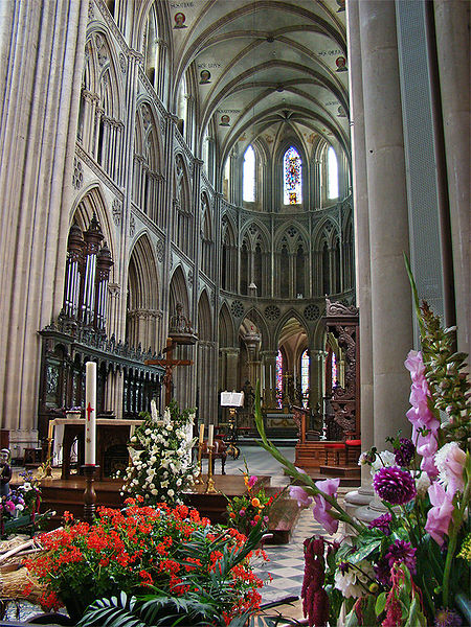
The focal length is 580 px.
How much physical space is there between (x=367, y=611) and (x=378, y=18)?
3767mm

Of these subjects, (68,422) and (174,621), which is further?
(68,422)

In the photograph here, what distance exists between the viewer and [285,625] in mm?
1839

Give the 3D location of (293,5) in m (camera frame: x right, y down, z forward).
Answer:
(2.37, -12.60, 23.70)

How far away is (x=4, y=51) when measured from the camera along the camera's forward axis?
38.4 ft

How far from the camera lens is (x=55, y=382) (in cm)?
1212

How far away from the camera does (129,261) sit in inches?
743

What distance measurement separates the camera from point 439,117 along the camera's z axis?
273 cm

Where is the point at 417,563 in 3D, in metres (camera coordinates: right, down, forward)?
(0.35, 0.49, 1.13)

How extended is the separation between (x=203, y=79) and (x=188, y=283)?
9660mm

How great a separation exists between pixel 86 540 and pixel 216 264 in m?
27.4

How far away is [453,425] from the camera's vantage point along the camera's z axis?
45.1 inches

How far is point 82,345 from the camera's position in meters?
12.9

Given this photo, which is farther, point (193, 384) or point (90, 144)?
point (193, 384)

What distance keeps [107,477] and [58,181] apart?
7266 millimetres

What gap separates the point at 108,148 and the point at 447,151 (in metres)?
15.2

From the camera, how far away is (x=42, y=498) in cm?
635

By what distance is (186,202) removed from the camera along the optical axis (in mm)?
25438

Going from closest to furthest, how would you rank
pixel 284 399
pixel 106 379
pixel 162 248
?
1. pixel 106 379
2. pixel 162 248
3. pixel 284 399

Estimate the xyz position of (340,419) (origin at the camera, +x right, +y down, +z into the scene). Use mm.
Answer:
(1933, 1953, 10656)

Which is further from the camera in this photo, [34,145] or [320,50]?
[320,50]

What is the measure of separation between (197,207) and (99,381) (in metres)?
13.2

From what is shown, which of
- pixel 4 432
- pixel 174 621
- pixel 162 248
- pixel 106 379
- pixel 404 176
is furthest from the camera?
pixel 162 248
